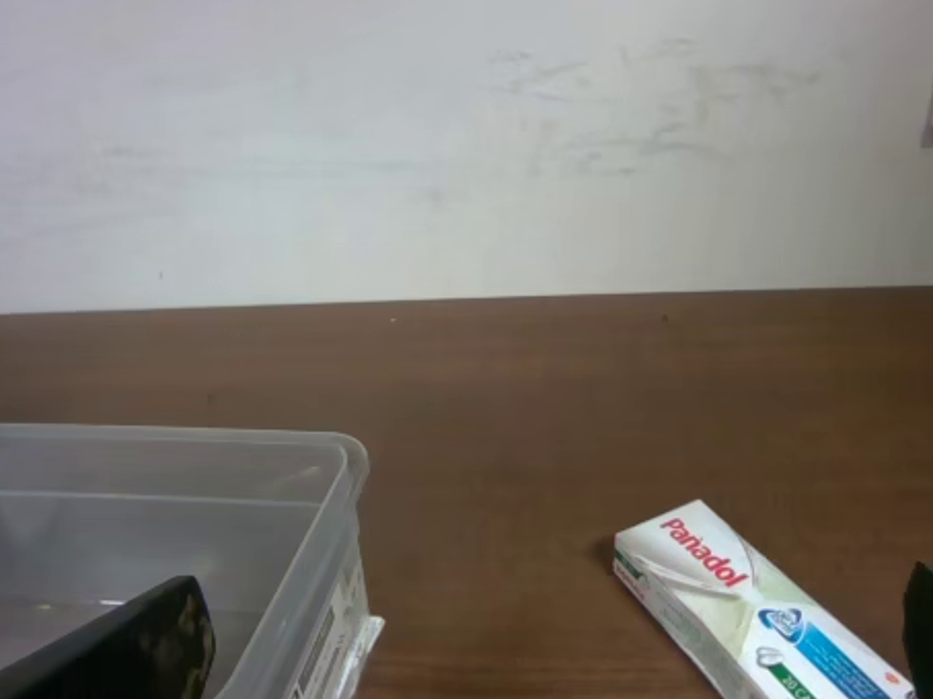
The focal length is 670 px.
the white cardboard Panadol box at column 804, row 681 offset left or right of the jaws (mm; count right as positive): 97
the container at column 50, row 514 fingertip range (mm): 289
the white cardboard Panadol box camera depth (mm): 237
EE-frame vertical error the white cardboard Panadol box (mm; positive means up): -129
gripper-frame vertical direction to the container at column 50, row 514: down
